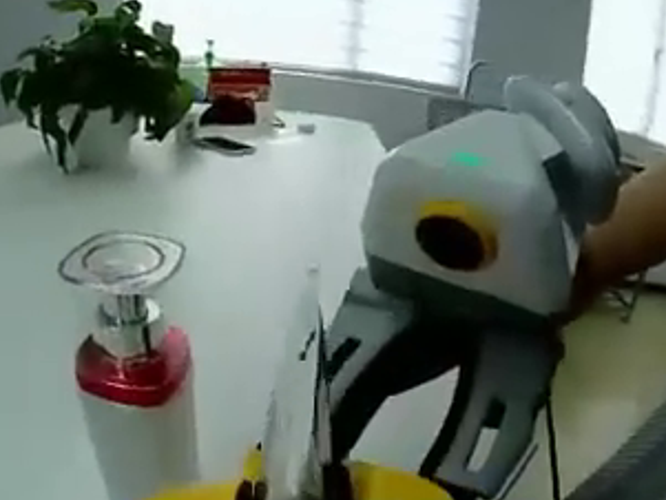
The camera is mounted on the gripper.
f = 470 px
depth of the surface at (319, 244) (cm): 60.4
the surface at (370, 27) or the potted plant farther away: surface at (370, 27)
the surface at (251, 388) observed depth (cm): 33.5
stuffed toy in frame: no
